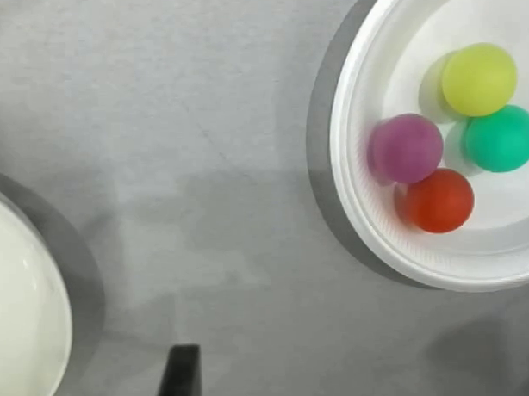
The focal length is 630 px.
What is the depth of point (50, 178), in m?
0.364
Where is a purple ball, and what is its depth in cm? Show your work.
Location: (406, 139)
Endpoints: (371, 139), (441, 157)
Size in the image = √((441 - 371)² + (157 - 139)²) = 72 px
Physical size ≈ 4.2 cm
Depth = focal length × physical size / size in the image = 630 × 4.2 / 72 = 36.8 cm
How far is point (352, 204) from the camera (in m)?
0.378
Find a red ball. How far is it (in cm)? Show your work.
Location: (440, 195)
Endpoints: (409, 221), (470, 185)
Size in the image = √((470 - 409)² + (221 - 185)²) = 71 px
Physical size ≈ 4.0 cm
Depth = focal length × physical size / size in the image = 630 × 4.0 / 71 = 35.5 cm
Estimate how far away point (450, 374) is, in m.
0.478
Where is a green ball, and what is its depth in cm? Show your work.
Location: (502, 133)
Endpoints: (492, 114), (512, 169)
Size in the image = √((512 - 492)² + (169 - 114)²) = 59 px
Physical size ≈ 3.4 cm
Depth = focal length × physical size / size in the image = 630 × 3.4 / 59 = 36.3 cm
